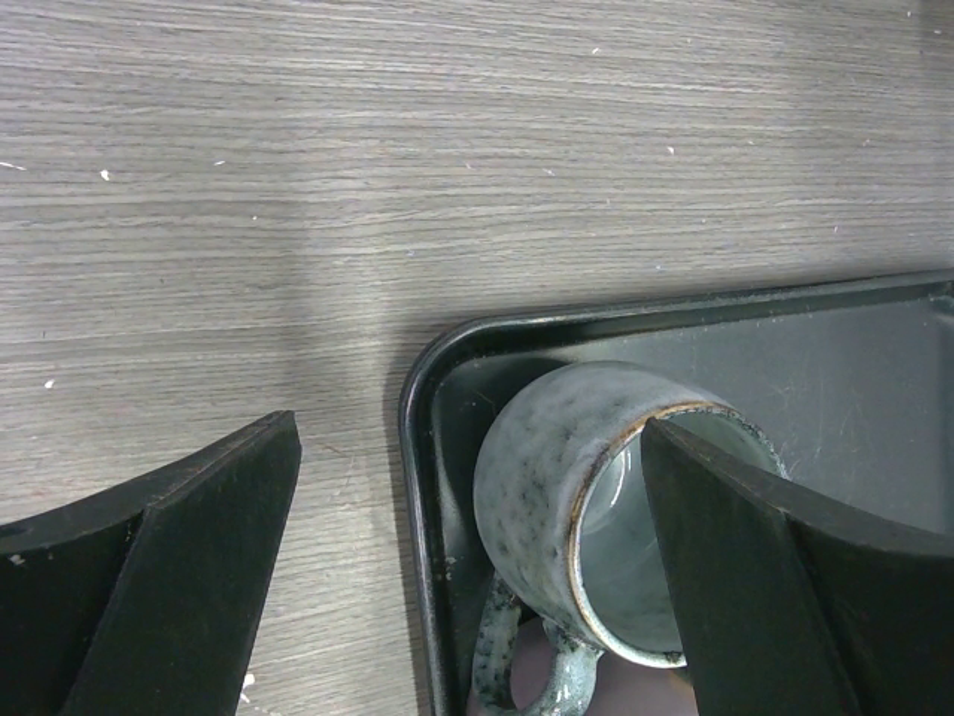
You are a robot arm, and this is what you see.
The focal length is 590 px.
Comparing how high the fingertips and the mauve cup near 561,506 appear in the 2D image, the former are higher.
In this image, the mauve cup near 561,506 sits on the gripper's right.
